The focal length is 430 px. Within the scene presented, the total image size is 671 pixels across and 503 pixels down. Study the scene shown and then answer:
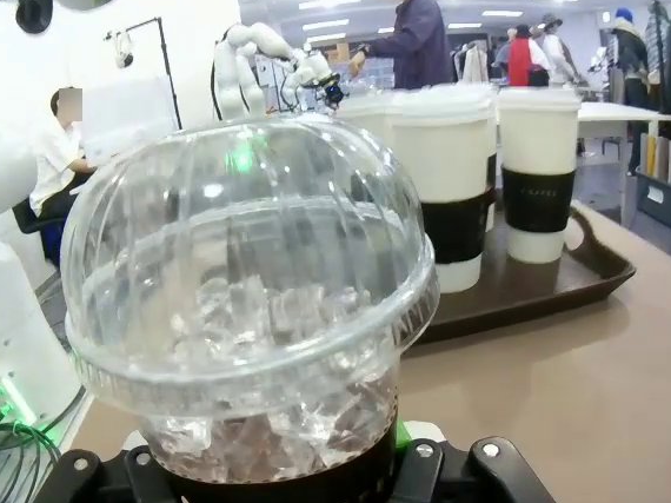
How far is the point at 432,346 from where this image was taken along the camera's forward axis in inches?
12.75

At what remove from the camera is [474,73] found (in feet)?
19.312

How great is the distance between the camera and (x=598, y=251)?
37.1cm

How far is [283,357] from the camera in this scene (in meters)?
0.082

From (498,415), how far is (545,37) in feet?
17.805

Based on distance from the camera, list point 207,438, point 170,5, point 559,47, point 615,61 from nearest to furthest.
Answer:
point 207,438 < point 170,5 < point 615,61 < point 559,47

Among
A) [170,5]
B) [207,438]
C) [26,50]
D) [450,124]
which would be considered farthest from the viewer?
[170,5]

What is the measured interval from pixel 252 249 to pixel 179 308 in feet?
0.065

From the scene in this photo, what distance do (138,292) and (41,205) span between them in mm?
2828

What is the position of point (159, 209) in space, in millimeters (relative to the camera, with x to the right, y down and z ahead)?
(-39, -9, 88)

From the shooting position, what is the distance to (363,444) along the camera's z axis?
3.75 inches

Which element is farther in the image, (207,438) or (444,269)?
(444,269)

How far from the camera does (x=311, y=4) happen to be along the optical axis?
4967 mm

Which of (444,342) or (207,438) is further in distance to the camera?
(444,342)

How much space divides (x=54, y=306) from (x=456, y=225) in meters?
3.073

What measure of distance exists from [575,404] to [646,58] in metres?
4.228

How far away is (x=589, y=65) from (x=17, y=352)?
671.9 centimetres

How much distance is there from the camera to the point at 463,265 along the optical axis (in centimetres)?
36.9

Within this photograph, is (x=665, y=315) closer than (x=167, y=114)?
Yes

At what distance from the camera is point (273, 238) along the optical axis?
90 millimetres

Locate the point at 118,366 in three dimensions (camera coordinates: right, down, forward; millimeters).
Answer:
(-47, 25, 81)

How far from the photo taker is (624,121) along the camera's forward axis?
1.626 metres

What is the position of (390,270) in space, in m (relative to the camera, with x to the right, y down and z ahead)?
(0.012, 0.004, 0.096)
